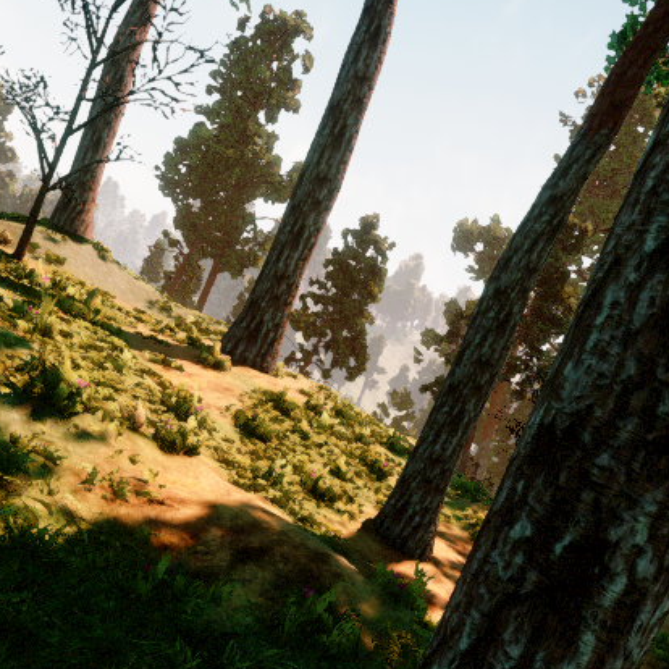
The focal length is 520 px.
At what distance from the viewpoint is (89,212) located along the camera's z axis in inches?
548

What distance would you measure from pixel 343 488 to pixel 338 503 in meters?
0.47

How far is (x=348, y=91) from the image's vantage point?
12.5 meters

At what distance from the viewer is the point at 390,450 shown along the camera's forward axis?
12738mm

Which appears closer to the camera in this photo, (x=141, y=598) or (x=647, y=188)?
(x=647, y=188)

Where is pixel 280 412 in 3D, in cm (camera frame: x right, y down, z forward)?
(-108, 156, 1001)

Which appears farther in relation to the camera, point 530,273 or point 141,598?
point 530,273

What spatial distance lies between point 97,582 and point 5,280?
6.54 metres

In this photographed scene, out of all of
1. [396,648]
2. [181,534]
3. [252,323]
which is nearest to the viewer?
[396,648]

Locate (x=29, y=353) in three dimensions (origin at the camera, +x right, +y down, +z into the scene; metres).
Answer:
(-3.02, 0.19, 4.97)

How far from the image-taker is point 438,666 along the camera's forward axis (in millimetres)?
1798

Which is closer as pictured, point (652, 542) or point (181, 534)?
point (652, 542)

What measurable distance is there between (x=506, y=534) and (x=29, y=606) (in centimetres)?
260

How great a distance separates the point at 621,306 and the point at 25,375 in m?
4.56

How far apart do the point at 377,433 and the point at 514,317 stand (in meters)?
6.62

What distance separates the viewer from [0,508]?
334 cm

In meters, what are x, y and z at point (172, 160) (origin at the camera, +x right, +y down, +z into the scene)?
(-15.46, -16.26, 49.29)

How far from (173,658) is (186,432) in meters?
2.72

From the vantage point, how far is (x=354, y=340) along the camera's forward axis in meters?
43.0

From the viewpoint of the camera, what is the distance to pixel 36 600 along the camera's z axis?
2.84m

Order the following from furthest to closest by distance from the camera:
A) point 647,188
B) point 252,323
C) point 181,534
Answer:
point 252,323
point 181,534
point 647,188

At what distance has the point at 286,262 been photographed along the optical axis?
12407mm

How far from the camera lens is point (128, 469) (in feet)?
14.2
